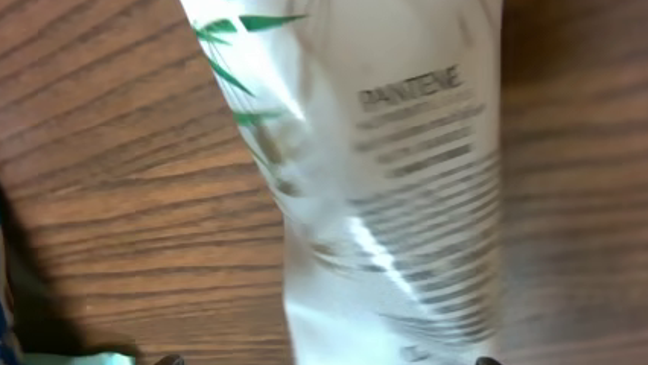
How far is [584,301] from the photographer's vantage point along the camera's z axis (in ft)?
0.48

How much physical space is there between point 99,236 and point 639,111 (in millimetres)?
172

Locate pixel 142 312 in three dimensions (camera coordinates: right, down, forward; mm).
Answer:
(-70, 50, 188)

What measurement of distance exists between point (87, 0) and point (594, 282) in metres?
0.17

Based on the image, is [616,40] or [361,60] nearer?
[361,60]

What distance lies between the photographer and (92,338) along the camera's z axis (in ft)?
0.66

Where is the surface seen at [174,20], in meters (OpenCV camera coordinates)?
(-0.041, -0.044, 0.137)

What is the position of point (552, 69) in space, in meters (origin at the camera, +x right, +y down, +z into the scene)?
(0.056, -0.028, 0.122)

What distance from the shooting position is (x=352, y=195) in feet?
0.35

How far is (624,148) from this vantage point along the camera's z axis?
12.6cm

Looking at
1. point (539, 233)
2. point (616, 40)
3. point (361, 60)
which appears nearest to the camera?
point (361, 60)

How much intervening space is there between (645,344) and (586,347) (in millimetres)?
17

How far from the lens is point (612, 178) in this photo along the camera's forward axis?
130 mm

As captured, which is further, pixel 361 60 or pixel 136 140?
pixel 136 140

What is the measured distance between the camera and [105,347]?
0.20 metres

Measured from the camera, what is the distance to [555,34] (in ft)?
0.39

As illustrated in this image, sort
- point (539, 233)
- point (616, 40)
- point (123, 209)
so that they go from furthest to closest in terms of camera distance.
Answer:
1. point (123, 209)
2. point (539, 233)
3. point (616, 40)

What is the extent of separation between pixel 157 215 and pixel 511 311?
120 millimetres

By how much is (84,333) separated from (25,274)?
0.109 ft

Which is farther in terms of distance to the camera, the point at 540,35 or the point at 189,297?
the point at 189,297

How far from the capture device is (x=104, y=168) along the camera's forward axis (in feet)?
0.54

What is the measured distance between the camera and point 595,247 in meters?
0.14

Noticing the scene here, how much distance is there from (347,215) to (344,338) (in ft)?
0.13
